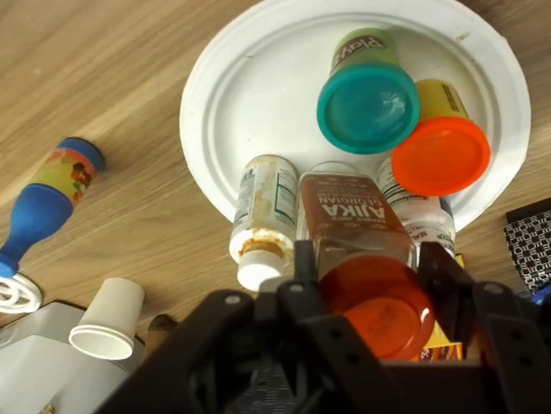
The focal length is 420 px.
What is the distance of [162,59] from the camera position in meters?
0.26

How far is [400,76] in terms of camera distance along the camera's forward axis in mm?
190

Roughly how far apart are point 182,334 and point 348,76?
0.457 feet

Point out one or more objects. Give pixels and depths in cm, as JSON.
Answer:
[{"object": "white bottle", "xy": [268, 195], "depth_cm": 27.2}, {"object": "brown bottle", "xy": [351, 210], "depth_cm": 19.5}]

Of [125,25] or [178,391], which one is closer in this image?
[178,391]

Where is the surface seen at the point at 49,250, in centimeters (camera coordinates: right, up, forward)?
(-22.6, -4.4, 43.2)

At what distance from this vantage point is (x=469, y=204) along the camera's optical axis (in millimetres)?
291

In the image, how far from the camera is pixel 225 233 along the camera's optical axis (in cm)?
37.8

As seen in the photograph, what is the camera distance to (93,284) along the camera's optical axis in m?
0.47

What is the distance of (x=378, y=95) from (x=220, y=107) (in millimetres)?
110

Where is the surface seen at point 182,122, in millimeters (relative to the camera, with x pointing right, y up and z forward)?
(-60, 54, 275)

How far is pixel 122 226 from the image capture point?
0.39 metres

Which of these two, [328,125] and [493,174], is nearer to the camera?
[328,125]

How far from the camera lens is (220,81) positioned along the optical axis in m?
0.25

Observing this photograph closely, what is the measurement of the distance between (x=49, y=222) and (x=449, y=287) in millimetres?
247

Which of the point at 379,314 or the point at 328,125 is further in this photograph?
the point at 328,125

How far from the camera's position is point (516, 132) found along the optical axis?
9.66 inches

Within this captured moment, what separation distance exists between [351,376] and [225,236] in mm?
307
